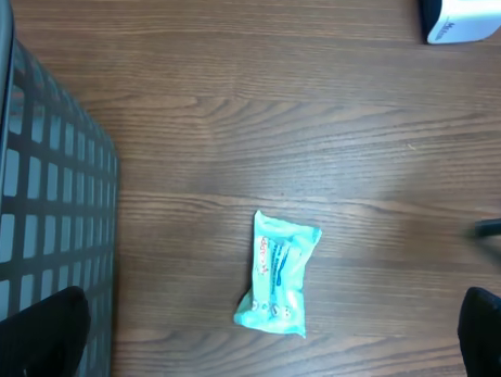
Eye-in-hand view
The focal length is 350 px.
[request] With 11 cm more along my pointing direction, would I still be short of the teal packet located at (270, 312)?
Options: No | Yes
[reply] Yes
[request] How far do you have to raise or lower the gripper, in its own frame, to point straight at the teal packet?
Options: 22.6 cm down | 22.6 cm up
[reply] 22.6 cm down
[request] How far apart sideways are the gripper tips and the teal packet, and in what direction in cm?
[reply] 0.2 cm right
